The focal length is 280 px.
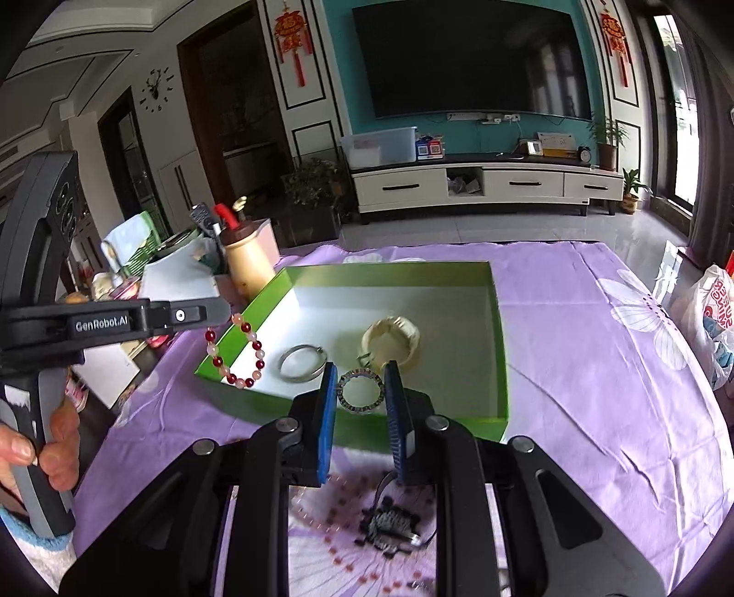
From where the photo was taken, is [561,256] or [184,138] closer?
[561,256]

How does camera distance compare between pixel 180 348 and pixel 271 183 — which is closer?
pixel 180 348

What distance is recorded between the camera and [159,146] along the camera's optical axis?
2.011 meters

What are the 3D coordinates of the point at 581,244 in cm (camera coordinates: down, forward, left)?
(-10.7, 42.9, -43.0)

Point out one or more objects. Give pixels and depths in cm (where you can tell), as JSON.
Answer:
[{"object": "dark sparkly ring-shaped bracelet", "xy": [360, 391]}, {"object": "red-and-pale bead bracelet", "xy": [236, 351]}, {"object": "purple tablecloth", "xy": [596, 367], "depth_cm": 22.3}]

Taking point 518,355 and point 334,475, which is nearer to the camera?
point 334,475

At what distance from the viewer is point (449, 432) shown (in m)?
0.074

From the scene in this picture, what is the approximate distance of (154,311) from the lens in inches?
4.38

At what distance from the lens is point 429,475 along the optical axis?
0.220 ft

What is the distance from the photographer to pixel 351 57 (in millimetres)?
1467

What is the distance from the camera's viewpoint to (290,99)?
1.691m

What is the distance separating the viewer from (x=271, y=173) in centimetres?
342.3

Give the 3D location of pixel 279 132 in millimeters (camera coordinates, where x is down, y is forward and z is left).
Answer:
(-2221, 3184, 1115)

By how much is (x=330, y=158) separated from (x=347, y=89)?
1.849ft

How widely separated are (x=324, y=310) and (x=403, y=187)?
1523mm

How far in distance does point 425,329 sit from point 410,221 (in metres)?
1.630

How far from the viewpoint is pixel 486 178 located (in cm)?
155.9

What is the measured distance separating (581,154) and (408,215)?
1.438 meters
